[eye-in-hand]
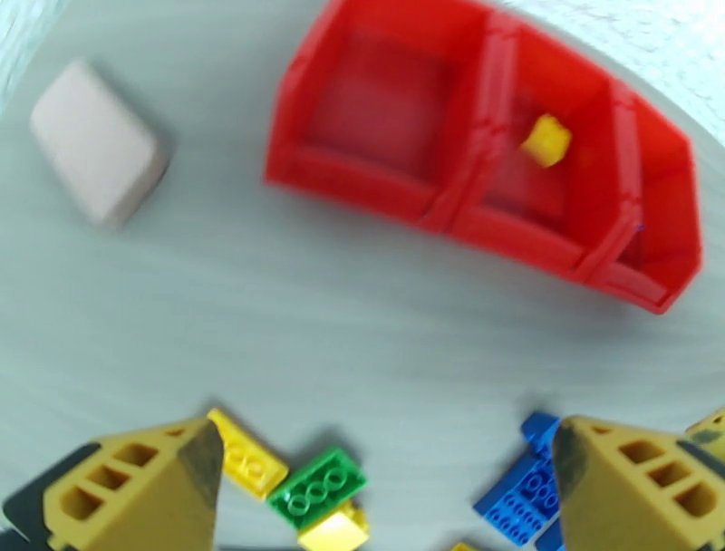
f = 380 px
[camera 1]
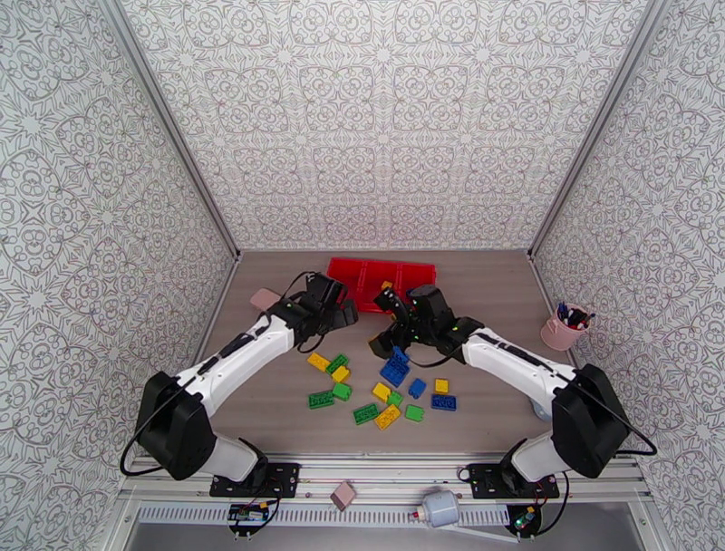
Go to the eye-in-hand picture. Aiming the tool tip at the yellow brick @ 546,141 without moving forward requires 0.14 m to the right and 0.05 m up.
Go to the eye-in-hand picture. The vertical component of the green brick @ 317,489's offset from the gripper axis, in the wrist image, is 0.14 m down.
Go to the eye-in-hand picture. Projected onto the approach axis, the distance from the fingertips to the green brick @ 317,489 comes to 0.06 m.
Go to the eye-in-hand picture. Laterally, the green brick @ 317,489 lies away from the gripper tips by 0.04 m to the left.
